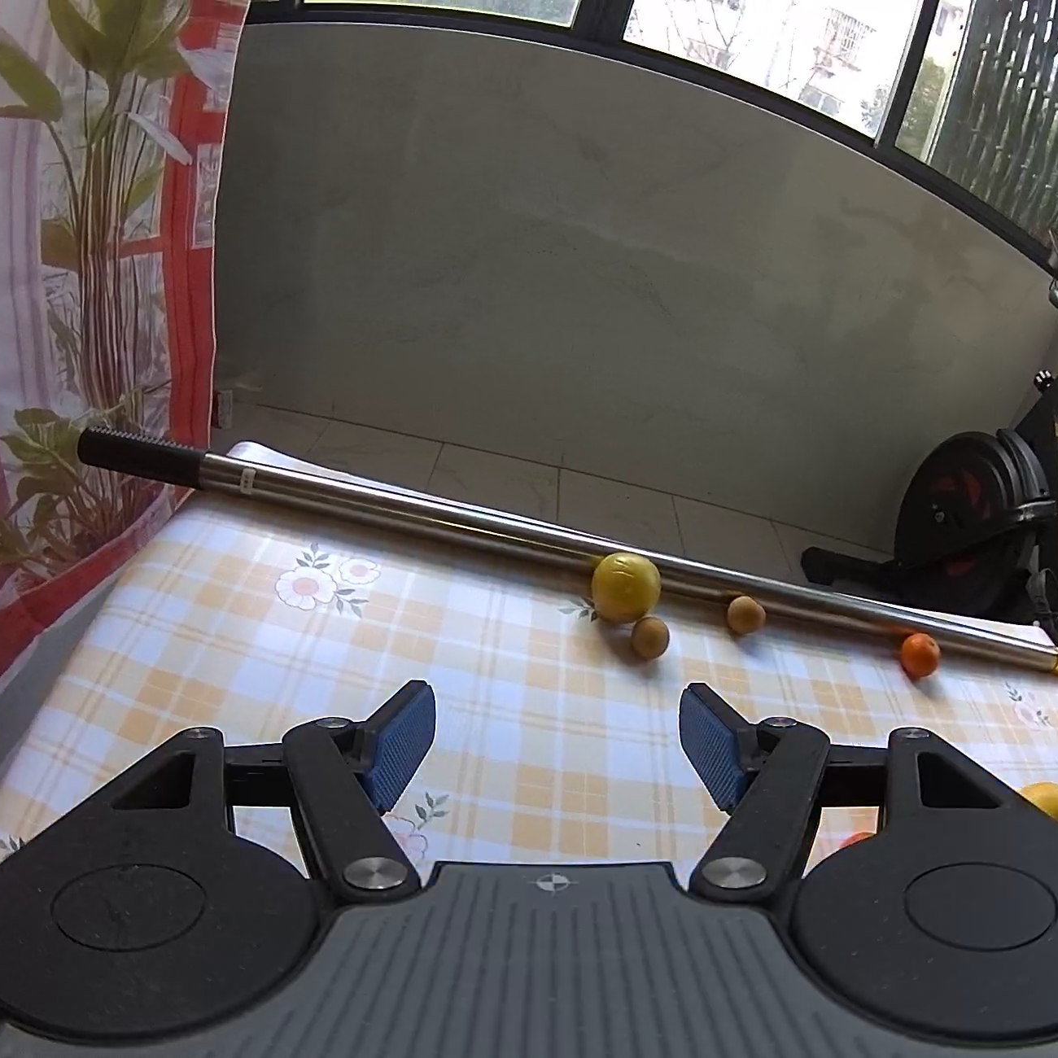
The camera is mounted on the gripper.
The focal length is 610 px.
Operator: When swapping the black grip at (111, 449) and the yellow-green fruit at (627, 582), which object travels toward the left of the frame: the black grip or the yellow-green fruit at (627, 582)?
Robot: The yellow-green fruit
Operator: To separate the black grip from the yellow-green fruit at (627, 582) by inserting the gripper between them, on which side of the black grip does it enter in the image, left or right?
Robot: Right
